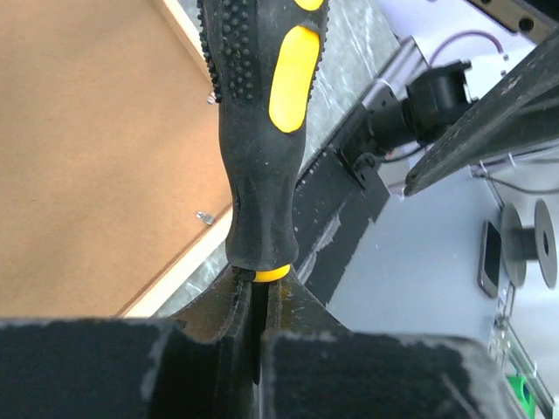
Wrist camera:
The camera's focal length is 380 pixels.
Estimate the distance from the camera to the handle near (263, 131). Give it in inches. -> 3.4in
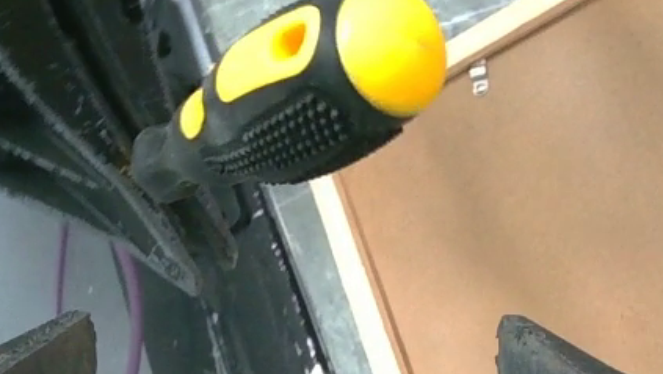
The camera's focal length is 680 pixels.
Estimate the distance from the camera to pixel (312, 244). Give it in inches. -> 16.1in
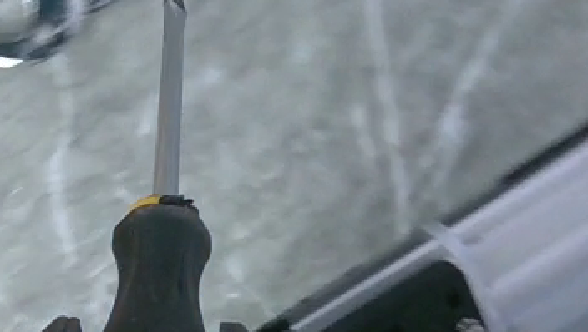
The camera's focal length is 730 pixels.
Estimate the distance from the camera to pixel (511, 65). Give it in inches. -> 12.9in
